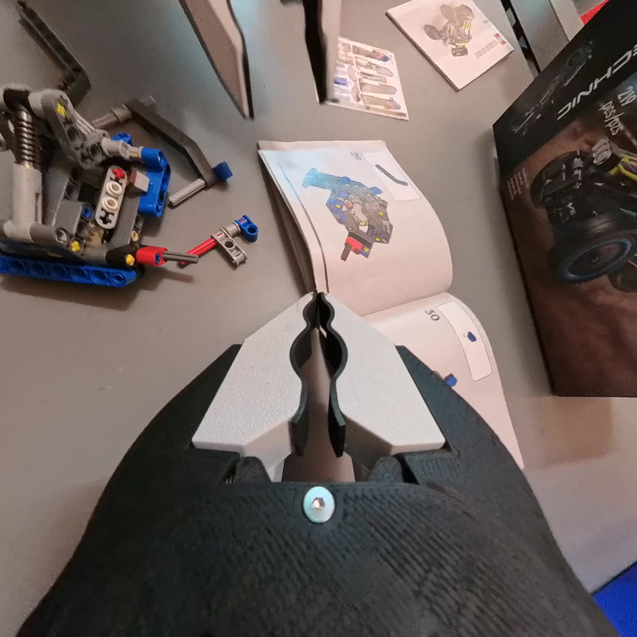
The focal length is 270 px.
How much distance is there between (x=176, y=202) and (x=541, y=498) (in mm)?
297

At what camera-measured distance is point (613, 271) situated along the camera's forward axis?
168 mm

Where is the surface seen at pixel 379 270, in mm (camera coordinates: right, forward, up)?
(39, 170, 30)

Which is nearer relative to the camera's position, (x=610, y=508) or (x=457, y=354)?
(x=457, y=354)

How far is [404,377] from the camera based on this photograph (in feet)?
0.27

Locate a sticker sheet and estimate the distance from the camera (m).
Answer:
(372, 79), 0.235 m

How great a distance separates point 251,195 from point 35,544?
0.642ft

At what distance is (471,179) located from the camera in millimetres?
240

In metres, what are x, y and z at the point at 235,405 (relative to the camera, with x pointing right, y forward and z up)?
(-0.023, 0.073, -0.024)

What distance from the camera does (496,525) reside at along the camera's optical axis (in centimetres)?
5.0

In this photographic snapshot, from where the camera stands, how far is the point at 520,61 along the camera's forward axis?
12.47 inches

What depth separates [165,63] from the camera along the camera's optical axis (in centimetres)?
17.9

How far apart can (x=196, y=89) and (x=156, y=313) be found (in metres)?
0.16

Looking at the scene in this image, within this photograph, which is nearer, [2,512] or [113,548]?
[113,548]

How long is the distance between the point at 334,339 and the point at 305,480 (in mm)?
88

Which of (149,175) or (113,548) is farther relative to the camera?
(149,175)

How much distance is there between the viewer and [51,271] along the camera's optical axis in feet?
0.38

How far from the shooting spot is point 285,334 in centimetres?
10.0
